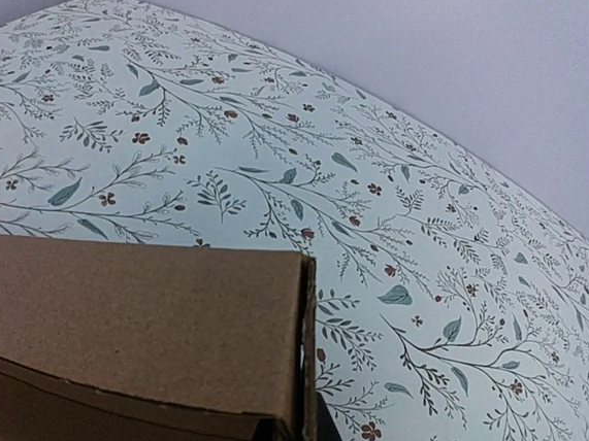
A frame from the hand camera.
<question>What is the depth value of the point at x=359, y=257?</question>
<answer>11.4 inches</answer>
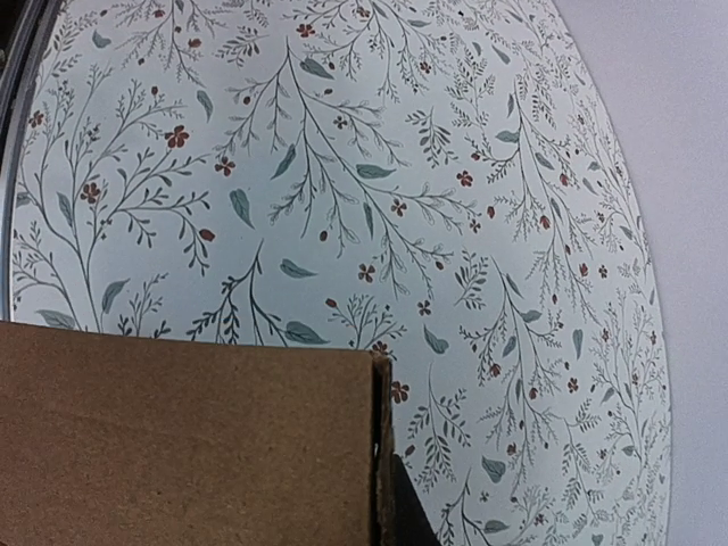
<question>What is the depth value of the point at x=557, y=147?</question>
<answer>16.2 inches</answer>
